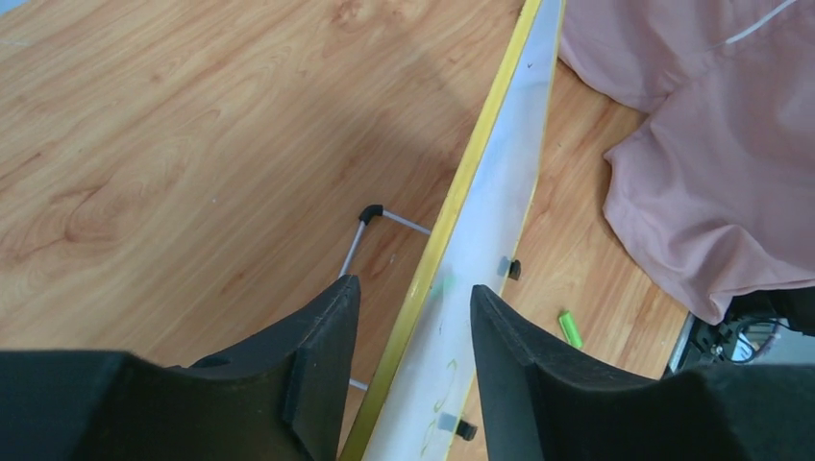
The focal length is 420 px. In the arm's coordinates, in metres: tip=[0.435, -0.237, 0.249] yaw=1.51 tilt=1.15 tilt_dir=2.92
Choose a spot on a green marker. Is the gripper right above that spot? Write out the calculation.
Green marker: pixel (567, 321)
Going straight down, the gripper lands at: (412, 286)
Offset right in the picture: about 0.266 m
Offset up in the picture: about 0.005 m (measured parallel to the ground, though from here the point appears below the landing spot)
Picture right, in the arm's axes = (cos(yaw), sin(yaw)) = (cos(1.51), sin(1.51)) = (0.061, 0.998)
Picture up, in the arm's axes = (-sin(yaw), cos(yaw)) = (-0.998, 0.061)
Move = offset right * picture right + offset up * picture up = 0.266 * (0.061, 0.998) + 0.005 * (-0.998, 0.061) = (0.011, 0.266) m
Target = tip + move = (0.435, -0.237) + (0.011, 0.266) = (0.446, 0.029) m
Distance to move = sqrt(0.011^2 + 0.266^2) = 0.266 m
Lined up (within 0.02 m)? 0.266 >= 0.02, so no
